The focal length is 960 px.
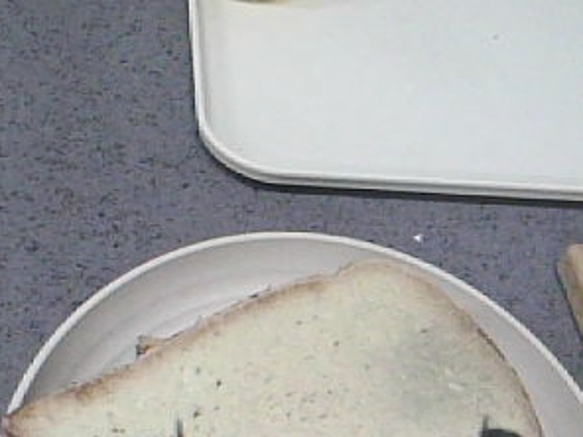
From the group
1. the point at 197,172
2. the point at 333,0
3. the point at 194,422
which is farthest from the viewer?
the point at 333,0

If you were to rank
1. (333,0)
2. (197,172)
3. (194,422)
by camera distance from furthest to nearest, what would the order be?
(333,0) → (197,172) → (194,422)

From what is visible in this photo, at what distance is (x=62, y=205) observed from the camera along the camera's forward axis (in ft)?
1.248

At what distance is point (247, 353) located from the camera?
11.37 inches

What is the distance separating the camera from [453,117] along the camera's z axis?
18.15 inches

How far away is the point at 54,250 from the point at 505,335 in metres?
0.170

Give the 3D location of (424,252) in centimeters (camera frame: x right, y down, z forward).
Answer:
(5.6, 1.4, 40.3)

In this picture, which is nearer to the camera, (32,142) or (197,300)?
(197,300)

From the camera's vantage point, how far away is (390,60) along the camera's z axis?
0.480 metres

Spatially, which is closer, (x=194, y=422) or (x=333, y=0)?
(x=194, y=422)

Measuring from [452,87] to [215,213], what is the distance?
0.495 ft

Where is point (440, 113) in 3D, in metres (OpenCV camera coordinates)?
(0.071, -0.050, 0.460)

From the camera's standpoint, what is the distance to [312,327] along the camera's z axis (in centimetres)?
29.6

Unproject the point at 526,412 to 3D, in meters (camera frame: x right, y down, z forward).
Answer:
(0.071, 0.059, 0.287)

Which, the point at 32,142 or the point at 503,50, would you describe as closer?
the point at 32,142

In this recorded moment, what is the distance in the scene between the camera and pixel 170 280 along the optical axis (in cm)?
34.0

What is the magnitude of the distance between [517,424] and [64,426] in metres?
0.132

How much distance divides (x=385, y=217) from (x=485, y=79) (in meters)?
0.115

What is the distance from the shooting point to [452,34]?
0.504 meters

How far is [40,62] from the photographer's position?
432 mm

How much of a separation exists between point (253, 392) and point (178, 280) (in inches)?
2.87

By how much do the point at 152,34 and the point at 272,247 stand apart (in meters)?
0.152

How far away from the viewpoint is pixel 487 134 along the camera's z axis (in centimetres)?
45.7
